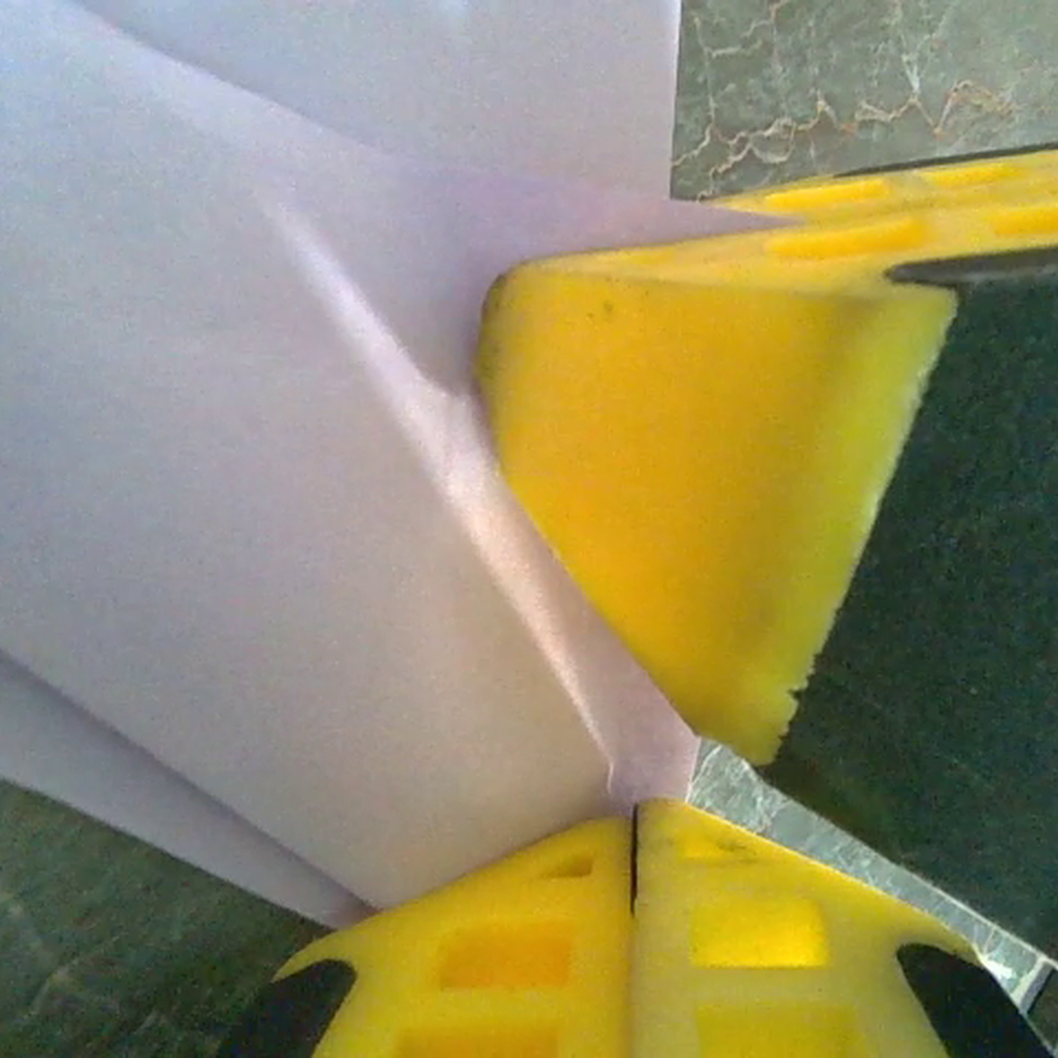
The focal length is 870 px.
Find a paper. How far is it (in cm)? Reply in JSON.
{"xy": [230, 516], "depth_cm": 6.2}
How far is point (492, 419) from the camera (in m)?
0.074
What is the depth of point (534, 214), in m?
0.077
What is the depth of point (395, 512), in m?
0.072
